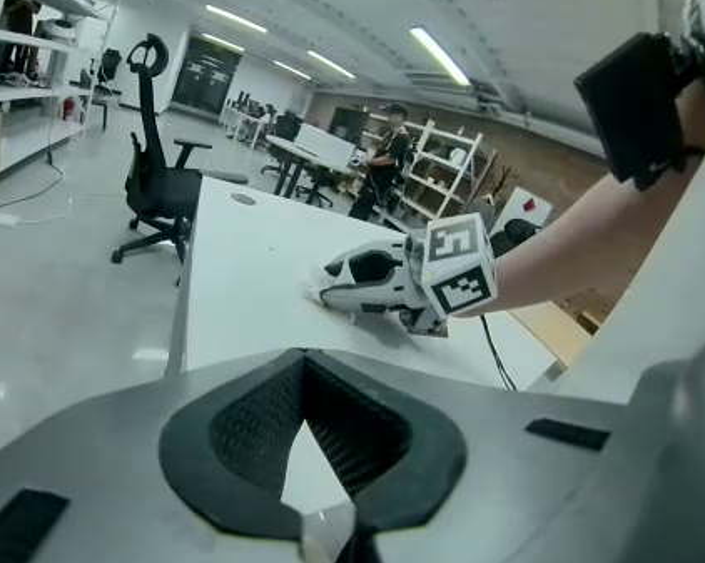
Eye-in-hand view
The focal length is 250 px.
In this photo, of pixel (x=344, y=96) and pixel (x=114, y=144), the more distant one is pixel (x=344, y=96).
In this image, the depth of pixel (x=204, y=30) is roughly 3.26 m.
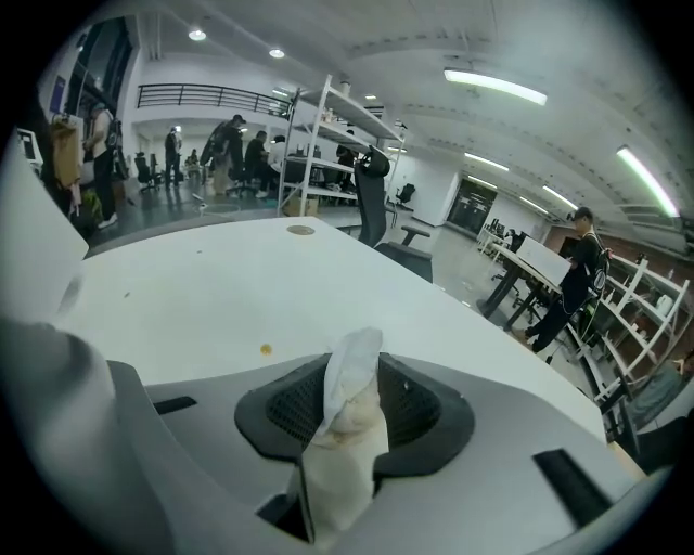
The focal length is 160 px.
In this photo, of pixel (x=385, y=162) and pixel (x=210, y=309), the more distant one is pixel (x=385, y=162).
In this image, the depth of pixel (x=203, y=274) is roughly 0.15 m.
